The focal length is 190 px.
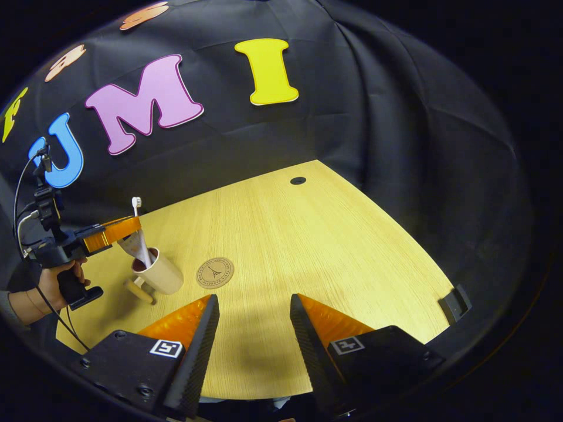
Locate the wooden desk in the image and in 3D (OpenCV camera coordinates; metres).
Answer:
(319, 246), at (0.083, 0.083, 0.386)

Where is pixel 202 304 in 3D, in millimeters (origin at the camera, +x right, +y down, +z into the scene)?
(-57, 82, 118)

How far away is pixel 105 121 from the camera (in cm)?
34.4

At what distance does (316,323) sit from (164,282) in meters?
0.35

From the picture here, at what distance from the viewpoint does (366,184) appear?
2.514 feet

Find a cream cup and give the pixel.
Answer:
(162, 274)

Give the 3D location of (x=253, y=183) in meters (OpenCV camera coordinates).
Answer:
(-0.104, -0.116, 0.689)

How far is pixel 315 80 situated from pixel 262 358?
0.84m

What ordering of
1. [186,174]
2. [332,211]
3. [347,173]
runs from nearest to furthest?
1. [332,211]
2. [186,174]
3. [347,173]

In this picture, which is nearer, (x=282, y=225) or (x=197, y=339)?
(x=197, y=339)

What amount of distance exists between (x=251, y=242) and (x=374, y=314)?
1.052 feet

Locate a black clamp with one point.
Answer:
(454,303)

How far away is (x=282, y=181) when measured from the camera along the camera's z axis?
65.6 cm

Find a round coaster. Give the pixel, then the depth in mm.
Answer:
(214,272), 371 mm

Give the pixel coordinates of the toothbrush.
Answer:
(136, 203)

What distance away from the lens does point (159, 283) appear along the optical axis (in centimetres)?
30.0

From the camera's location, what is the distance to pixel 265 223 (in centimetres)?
48.8

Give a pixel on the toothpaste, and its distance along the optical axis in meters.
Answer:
(138,246), 0.281 meters

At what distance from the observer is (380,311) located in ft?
0.76

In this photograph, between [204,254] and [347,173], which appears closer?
[204,254]

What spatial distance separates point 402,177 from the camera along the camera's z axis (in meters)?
0.61

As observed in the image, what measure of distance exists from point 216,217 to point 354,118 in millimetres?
668

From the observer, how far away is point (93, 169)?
1.397 ft
